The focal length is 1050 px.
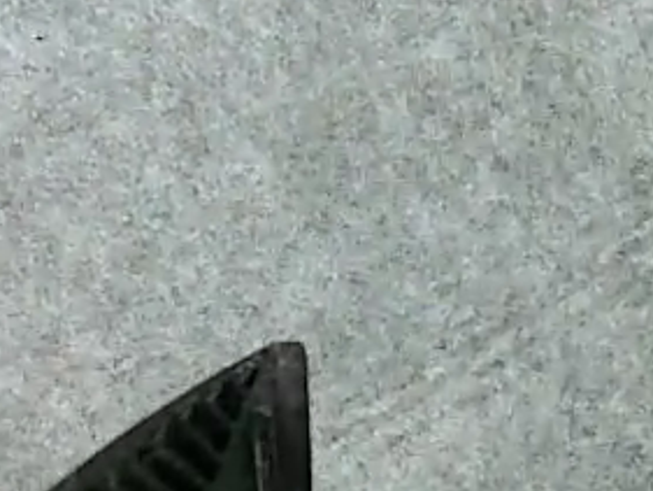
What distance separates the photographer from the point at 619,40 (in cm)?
26.4

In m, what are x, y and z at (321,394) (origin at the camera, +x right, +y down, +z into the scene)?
(-0.001, 0.038, 0.275)

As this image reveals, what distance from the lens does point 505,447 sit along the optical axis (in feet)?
0.877

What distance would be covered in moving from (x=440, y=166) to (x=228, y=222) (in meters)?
0.057

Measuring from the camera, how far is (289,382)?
0.129 meters

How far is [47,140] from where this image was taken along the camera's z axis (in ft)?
0.932

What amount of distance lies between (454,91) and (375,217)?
0.038 m

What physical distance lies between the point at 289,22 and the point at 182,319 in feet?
0.273

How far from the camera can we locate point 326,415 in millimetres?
274

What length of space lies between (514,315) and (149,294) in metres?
0.095

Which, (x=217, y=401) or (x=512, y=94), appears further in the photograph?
(x=512, y=94)

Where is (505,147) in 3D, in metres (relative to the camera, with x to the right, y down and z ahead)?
(0.046, -0.025, 0.268)

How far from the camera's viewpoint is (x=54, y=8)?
28.3 cm

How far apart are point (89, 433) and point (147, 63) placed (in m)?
0.099

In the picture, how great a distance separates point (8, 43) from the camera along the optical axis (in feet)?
0.934

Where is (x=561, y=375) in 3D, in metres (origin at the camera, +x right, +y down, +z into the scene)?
(0.059, 0.033, 0.266)

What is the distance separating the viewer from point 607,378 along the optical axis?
26.4 cm

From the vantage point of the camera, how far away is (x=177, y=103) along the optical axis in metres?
0.279

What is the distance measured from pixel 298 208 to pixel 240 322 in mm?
33

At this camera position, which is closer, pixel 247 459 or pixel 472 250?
pixel 247 459
